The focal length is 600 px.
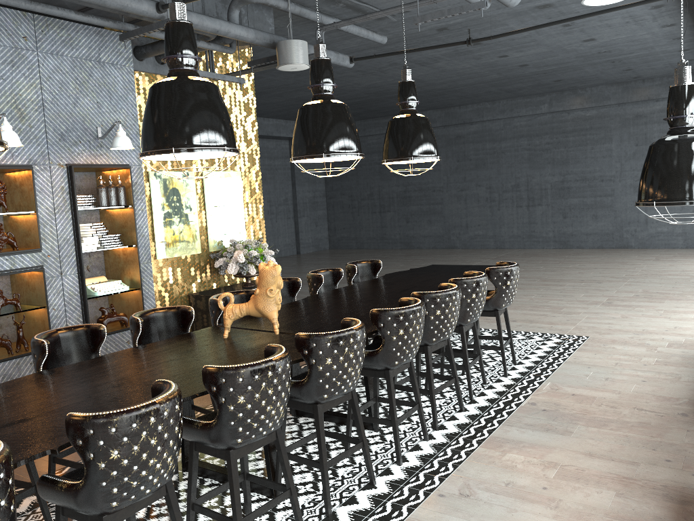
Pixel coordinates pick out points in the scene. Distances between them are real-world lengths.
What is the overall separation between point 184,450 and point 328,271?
2.73 metres

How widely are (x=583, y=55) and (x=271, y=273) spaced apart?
10.1 meters

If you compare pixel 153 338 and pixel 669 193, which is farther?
pixel 153 338

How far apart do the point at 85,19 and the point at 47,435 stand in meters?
4.07

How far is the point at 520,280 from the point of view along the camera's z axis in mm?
11840

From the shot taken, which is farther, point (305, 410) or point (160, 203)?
point (160, 203)

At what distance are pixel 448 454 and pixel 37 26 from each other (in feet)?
18.0

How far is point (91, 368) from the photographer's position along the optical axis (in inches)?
144

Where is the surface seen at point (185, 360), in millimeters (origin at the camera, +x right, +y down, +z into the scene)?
(-994, 652, 3696)

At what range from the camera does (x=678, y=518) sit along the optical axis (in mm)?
3292

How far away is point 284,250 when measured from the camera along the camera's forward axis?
1981cm

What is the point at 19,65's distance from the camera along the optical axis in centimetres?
575

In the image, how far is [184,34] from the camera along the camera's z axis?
11.9 feet

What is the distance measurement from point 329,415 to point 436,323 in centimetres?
121

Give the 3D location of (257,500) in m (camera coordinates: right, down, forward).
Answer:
(-0.56, 1.54, 3.76)

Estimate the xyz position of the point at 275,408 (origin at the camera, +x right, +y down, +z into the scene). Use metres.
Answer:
(-0.36, 0.77, 3.00)

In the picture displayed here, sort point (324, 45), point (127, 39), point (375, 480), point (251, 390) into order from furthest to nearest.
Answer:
point (127, 39), point (324, 45), point (375, 480), point (251, 390)

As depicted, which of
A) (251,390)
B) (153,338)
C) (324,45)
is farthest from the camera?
(324,45)

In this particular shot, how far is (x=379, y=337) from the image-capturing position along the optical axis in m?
4.57

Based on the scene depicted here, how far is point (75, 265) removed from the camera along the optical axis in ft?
20.4

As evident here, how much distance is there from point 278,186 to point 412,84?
45.4 ft

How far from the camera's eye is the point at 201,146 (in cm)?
351

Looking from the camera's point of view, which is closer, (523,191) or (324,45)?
(324,45)
